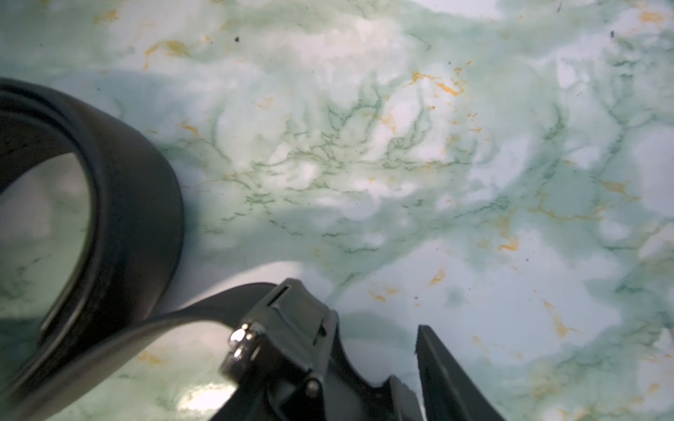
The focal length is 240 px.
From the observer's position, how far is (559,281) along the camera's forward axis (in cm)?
11.5

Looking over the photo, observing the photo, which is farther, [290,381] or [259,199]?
[259,199]

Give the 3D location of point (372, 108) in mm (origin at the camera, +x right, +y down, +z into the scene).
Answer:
(12, -47, 122)

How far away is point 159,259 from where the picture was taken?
0.096 metres

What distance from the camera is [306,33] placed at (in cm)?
12.6

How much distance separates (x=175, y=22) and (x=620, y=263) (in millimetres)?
255

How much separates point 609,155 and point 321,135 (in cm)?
15.0

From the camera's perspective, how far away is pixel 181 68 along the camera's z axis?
0.122 meters

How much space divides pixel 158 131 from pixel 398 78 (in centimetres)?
12.5

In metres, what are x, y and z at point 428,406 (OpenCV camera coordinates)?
(0.027, 0.064, 0.081)

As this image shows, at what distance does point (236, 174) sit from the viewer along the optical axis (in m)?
0.116

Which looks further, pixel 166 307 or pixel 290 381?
pixel 166 307

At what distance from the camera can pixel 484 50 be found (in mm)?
128

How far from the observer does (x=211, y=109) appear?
0.120 meters

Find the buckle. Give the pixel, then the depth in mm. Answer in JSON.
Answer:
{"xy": [287, 321], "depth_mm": 69}

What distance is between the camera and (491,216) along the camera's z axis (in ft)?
0.386

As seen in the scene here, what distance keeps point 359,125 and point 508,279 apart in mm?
102
